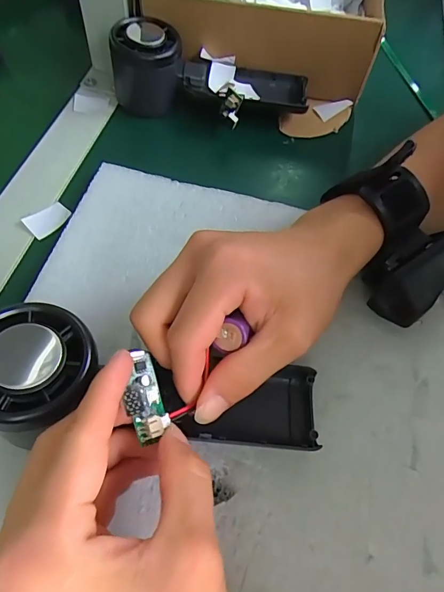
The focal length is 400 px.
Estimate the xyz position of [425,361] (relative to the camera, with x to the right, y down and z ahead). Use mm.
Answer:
(123, 40, 244)

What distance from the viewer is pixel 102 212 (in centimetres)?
28.0

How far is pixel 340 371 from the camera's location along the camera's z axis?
9.40 inches

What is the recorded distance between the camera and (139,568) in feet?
0.395

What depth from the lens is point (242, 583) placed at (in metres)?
0.183

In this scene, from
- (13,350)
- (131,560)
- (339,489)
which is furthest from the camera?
(339,489)

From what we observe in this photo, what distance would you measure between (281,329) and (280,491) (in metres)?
0.088

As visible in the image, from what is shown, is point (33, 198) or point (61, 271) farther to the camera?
point (33, 198)

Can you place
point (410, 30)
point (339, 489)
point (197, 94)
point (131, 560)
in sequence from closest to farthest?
point (131, 560) → point (339, 489) → point (197, 94) → point (410, 30)

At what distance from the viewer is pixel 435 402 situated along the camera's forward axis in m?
0.230

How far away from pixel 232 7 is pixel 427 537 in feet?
1.236

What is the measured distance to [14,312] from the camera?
180mm

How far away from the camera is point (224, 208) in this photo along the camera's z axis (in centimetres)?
28.9

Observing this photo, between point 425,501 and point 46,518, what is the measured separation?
7.15 inches

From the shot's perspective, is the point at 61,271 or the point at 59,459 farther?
the point at 61,271

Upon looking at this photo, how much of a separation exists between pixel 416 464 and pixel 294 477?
2.59 inches

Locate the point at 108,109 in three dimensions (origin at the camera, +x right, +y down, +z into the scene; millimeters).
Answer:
(-98, -161, 349)

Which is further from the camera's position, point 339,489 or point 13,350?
point 339,489

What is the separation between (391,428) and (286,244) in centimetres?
11.8

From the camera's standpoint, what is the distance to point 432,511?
202 millimetres

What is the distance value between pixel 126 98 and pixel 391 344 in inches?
11.22

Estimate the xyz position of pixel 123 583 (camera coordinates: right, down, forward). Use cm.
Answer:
(-2.8, 8.2, 11.5)

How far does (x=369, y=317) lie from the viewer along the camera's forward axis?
259 millimetres
